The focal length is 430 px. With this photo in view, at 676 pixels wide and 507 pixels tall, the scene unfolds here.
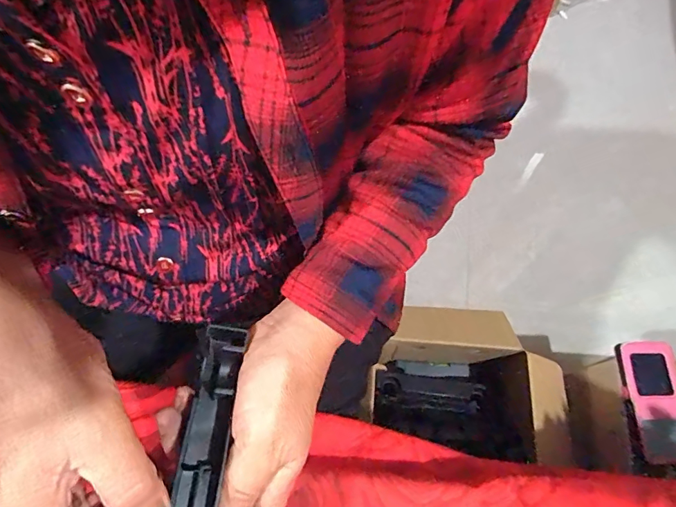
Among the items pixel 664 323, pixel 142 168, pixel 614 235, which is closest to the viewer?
pixel 142 168

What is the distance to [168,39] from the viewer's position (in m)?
0.171

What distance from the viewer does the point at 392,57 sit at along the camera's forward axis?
19.6 cm

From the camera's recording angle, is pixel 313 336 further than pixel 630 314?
No

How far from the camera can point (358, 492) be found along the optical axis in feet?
0.973

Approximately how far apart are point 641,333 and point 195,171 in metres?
1.042

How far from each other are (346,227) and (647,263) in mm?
1036

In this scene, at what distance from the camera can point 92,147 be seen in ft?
0.719

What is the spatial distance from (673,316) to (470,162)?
93.7 centimetres

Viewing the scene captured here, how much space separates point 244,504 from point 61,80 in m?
0.219

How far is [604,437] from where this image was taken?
67.3 cm

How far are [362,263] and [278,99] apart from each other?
0.396 ft

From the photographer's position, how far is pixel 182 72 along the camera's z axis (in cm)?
18.2

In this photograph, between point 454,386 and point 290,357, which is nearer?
point 290,357

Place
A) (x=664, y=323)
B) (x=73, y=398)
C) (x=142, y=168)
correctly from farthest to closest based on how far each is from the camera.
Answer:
(x=664, y=323)
(x=142, y=168)
(x=73, y=398)

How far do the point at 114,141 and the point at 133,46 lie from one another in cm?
5.7

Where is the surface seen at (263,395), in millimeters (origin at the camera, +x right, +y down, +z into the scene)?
(-40, 77, 234)

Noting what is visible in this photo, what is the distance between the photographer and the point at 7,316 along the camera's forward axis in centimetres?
20.7

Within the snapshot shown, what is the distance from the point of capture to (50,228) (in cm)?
29.4

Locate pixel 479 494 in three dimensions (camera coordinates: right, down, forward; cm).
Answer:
(9.9, 16.9, 29.9)

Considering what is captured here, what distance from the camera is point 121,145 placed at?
219mm

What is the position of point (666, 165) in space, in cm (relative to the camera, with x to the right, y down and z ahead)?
(83.2, -22.2, 108.1)

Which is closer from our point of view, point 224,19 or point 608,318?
point 224,19
